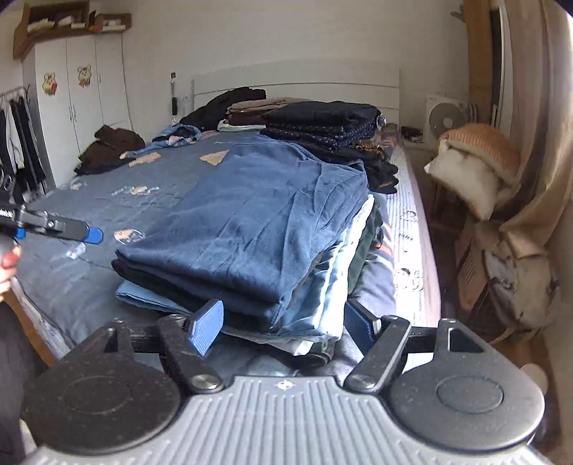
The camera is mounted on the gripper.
So how far away from us is the bed at pixel (107, 200) in this picture (cm)? Just the number. Not visible? Then just say 'unknown'.
71.5

The spot at (162, 84) to the cushion at pixel (476, 161), how far (cm)? Just the number. Not visible? Then just say 'unknown'.
268.9

How far from the spot at (193, 89) is the spot at (294, 34) (cm)? Just the number.
102.5

Estimate the camera's range to the spot at (375, 363). I need it in cm. Just the number.
6.4

Find a white headboard. Give the pixel, then the depth in cm. Not visible? Then just say 'unknown'.
(297, 81), 169.1 centimetres

